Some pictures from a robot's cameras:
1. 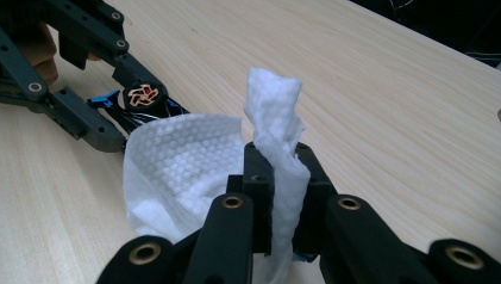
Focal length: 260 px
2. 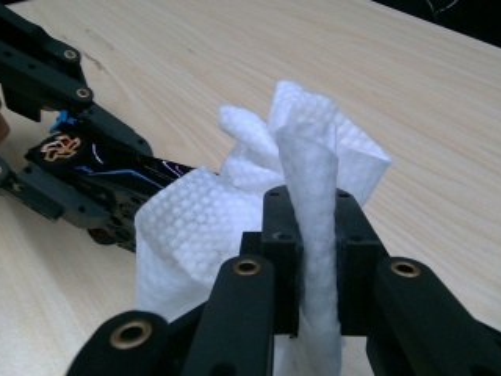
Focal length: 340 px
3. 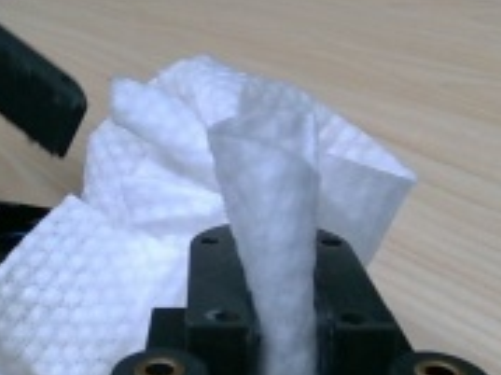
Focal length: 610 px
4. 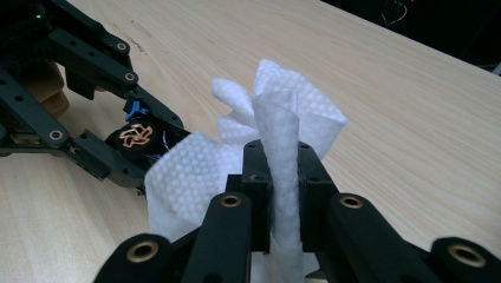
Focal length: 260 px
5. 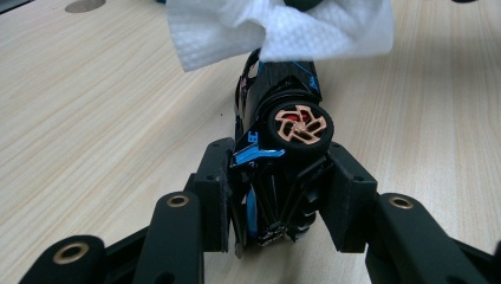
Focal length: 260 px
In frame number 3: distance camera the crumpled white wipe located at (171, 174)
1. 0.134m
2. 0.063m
1
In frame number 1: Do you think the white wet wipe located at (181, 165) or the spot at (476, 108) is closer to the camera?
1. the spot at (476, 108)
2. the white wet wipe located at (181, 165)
2
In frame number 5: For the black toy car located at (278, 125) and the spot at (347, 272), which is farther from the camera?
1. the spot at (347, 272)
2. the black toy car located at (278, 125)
1
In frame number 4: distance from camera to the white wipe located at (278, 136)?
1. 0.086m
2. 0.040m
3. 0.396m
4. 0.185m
1
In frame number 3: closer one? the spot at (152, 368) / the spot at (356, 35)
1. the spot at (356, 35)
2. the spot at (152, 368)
2
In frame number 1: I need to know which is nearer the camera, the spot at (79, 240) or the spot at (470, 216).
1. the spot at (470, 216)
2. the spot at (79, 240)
2
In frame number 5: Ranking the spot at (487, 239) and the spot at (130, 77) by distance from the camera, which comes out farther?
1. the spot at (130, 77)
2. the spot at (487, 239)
1
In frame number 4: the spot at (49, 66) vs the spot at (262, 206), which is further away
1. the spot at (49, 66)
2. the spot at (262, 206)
1
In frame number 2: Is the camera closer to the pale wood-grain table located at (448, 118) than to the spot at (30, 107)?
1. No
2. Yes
1
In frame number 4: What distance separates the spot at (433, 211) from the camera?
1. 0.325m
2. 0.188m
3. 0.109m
2
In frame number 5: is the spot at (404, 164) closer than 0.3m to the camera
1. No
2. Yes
2
